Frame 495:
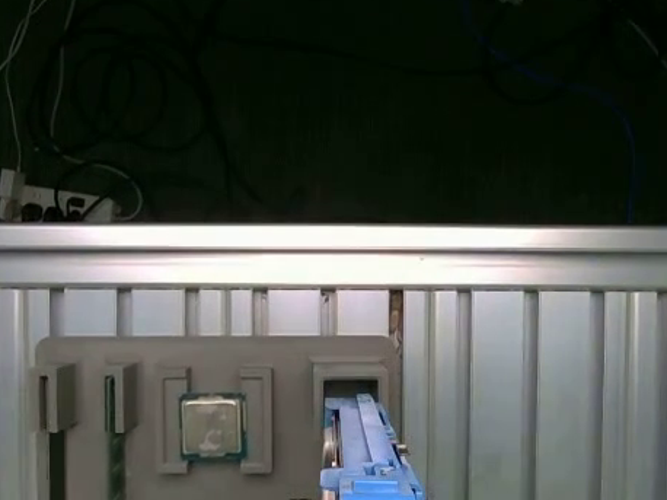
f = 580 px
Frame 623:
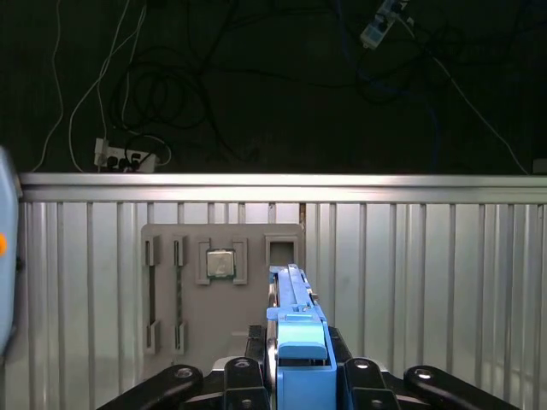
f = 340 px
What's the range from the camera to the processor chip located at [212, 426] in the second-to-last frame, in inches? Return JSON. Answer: {"estimate_in": 12.5}
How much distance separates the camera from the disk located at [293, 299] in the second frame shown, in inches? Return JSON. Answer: {"estimate_in": 6.4}
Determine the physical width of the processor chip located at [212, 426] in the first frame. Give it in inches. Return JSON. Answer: {"estimate_in": 1.4}
